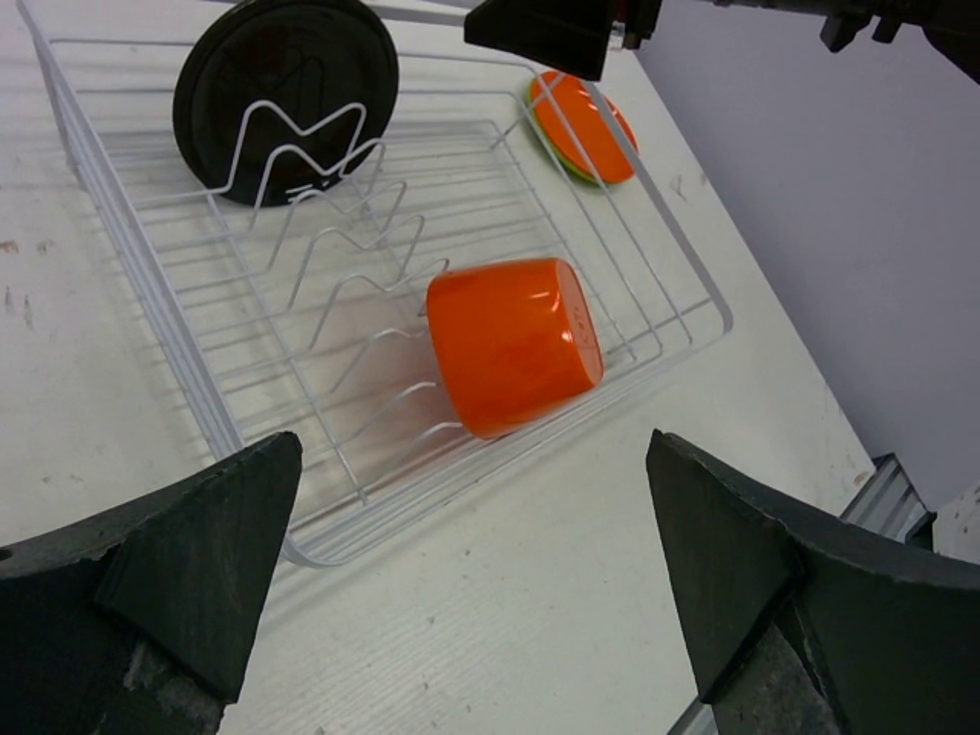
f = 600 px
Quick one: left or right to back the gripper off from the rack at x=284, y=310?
right
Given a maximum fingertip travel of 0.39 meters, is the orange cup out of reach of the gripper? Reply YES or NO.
NO
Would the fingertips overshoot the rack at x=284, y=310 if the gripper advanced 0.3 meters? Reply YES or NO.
YES
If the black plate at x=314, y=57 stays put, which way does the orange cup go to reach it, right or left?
left
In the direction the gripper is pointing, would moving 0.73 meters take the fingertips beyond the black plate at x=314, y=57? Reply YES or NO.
YES
